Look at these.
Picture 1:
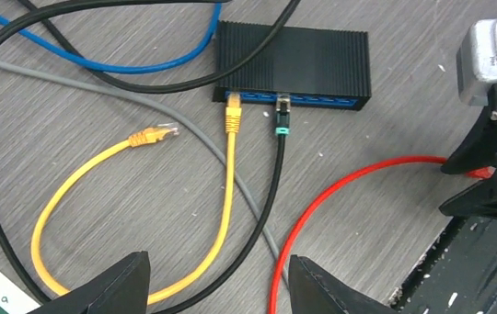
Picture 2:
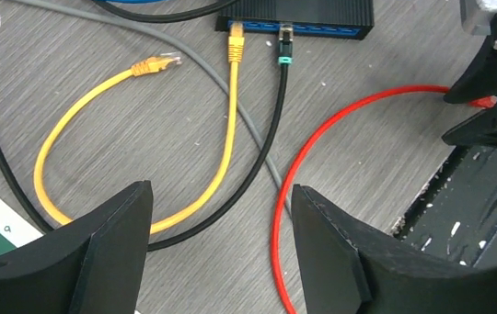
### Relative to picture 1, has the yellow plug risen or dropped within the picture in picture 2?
risen

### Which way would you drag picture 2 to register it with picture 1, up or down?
down

